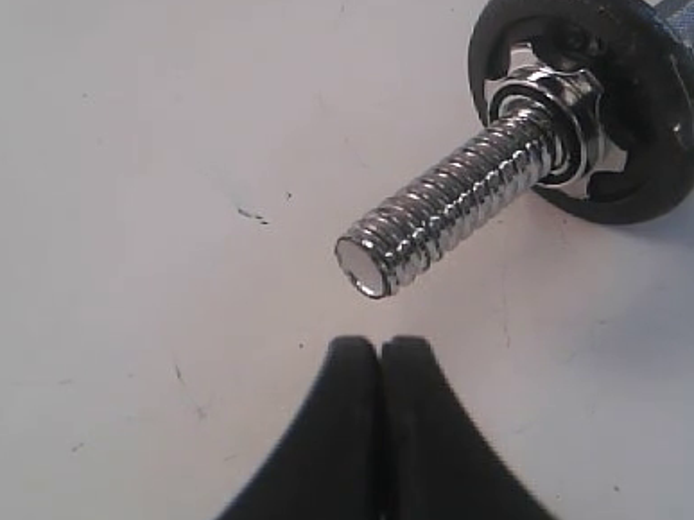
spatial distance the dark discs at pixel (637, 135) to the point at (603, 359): 0.070 m
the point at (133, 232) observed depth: 0.317 m
